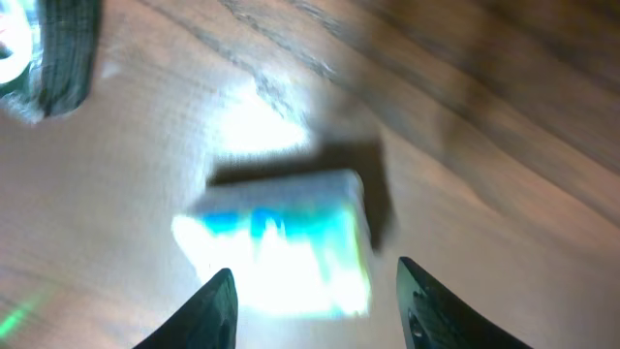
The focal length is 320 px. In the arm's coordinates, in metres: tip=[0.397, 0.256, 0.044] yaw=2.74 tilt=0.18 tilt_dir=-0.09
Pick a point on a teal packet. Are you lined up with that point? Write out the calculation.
Teal packet: pixel (278, 229)
Where the gripper would land: (317, 241)
Gap right in the picture: about -0.015 m
Gap up in the picture: about 0.004 m
Picture right, in the arm's axes = (cos(yaw), sin(yaw)) = (cos(2.74), sin(2.74)) = (-0.920, 0.391)
Picture up, in the arm's axes = (-sin(yaw), cos(yaw)) = (-0.391, -0.920)
Move = gap right * picture right + gap up * picture up = -0.015 * (-0.920, 0.391) + 0.004 * (-0.391, -0.920) = (0.012, -0.010) m
Goal = tip + move = (0.397, 0.256) + (0.012, -0.010) = (0.409, 0.246) m
Distance to move = sqrt(0.012^2 + (-0.010)^2) = 0.016 m
Lined up (within 0.02 m)? 0.016 < 0.02, so yes
